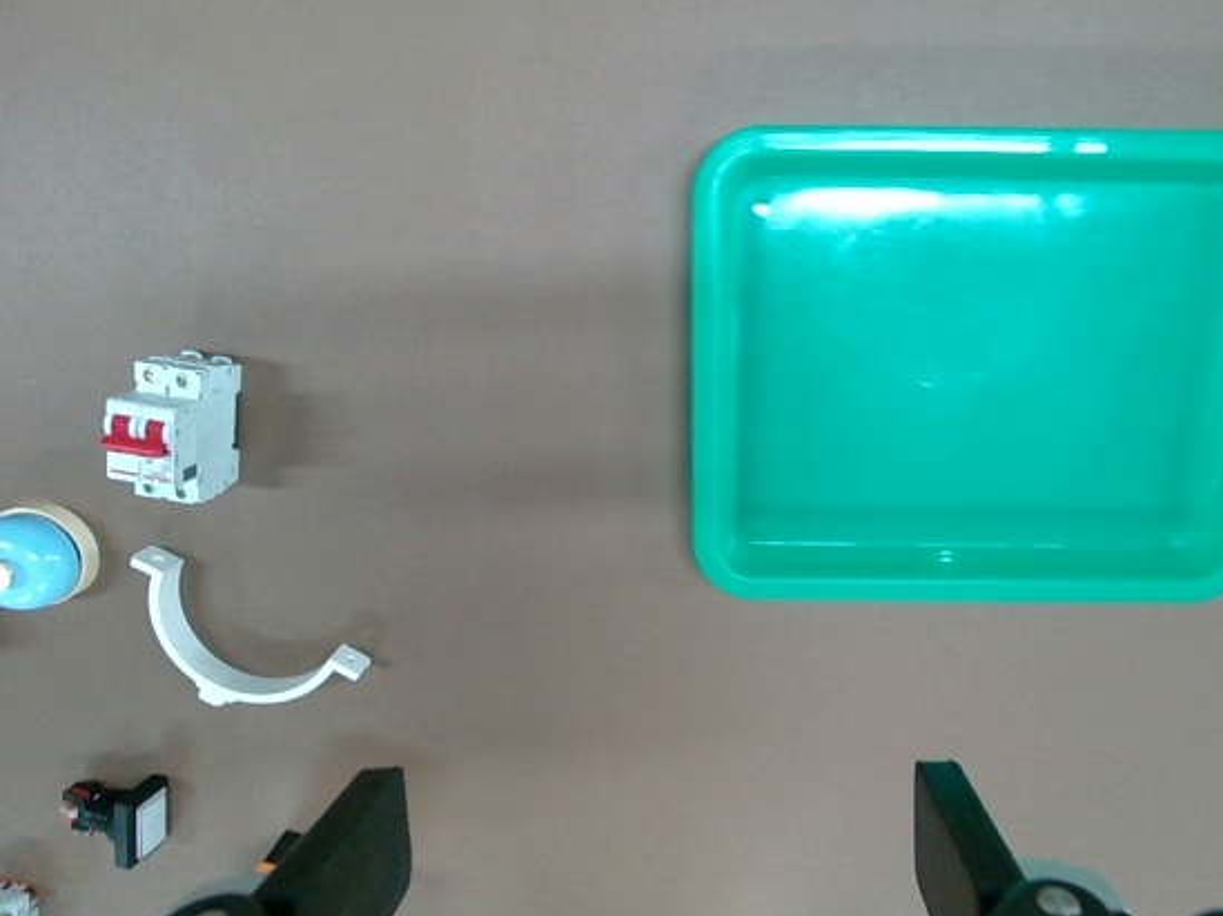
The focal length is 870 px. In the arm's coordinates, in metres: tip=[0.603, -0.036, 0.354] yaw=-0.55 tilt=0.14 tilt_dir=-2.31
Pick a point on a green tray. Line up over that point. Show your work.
Green tray: at (996, 355)
Going straight down, the gripper lands at: (708, 421)
Offset right in the picture ≈ 0.167 m
Offset up in the picture ≈ 0.033 m
Picture right, in the arm's axes = (cos(yaw), sin(yaw)) = (cos(-0.55), sin(-0.55)) = (0.853, -0.523)
Picture up, in the arm's axes = (-sin(yaw), cos(yaw)) = (0.523, 0.853)
Move = offset right × picture right + offset up × picture up = 0.167 × (0.853, -0.523) + 0.033 × (0.523, 0.853) = (0.160, -0.059) m
Target = tip + move = (0.603, -0.036) + (0.160, -0.059) = (0.763, -0.095) m
Distance to move = √(0.160² + (-0.059)²) = 0.171 m
Lined up before moving (within 0.02 m)? 0.171 ≥ 0.02, so no
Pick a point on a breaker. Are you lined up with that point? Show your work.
Breaker: at (170, 433)
Going straight down, the gripper lands at: (708, 421)
Offset right in the picture ≈ -0.281 m
Offset up in the picture ≈ 0.005 m
Picture right, in the arm's axes = (cos(yaw), sin(yaw)) = (cos(-0.55), sin(-0.55)) = (0.853, -0.523)
Picture up, in the arm's axes = (-sin(yaw), cos(yaw)) = (0.523, 0.853)
Move = offset right × picture right + offset up × picture up = -0.281 × (0.853, -0.523) + 0.005 × (0.523, 0.853) = (-0.237, 0.151) m
Target = tip + move = (0.603, -0.036) + (-0.237, 0.151) = (0.366, 0.115) m
Distance to move = √((-0.237)² + 0.151²) = 0.281 m
Lined up (within 0.02 m)? 0.281 ≥ 0.02, so no
